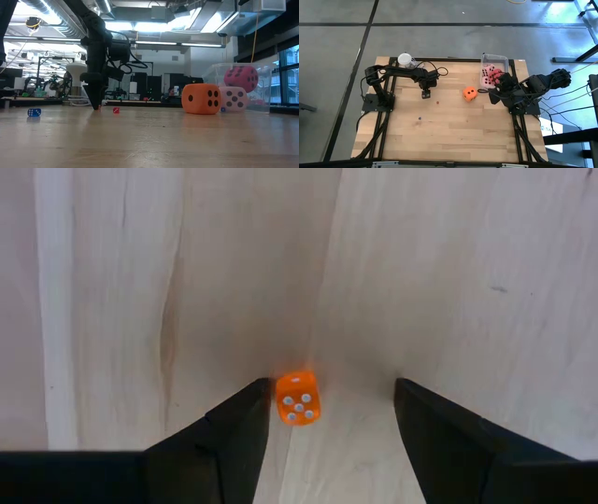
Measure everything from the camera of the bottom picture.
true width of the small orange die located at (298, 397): 1.5 cm
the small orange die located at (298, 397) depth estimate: 10.2 cm
